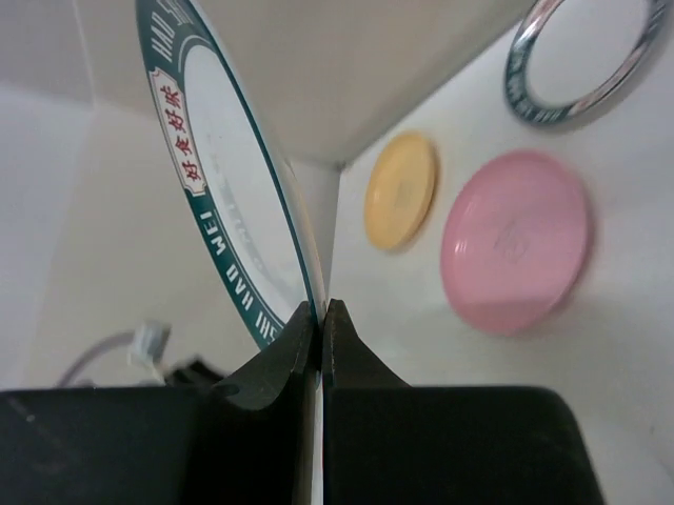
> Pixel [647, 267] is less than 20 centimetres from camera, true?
no
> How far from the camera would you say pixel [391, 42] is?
62.7 centimetres
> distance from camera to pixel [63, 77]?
78.3 centimetres
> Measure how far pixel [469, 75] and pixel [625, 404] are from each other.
45.8 centimetres
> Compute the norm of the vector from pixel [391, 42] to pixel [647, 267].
47.7 centimetres
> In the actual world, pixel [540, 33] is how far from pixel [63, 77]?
82.1 centimetres
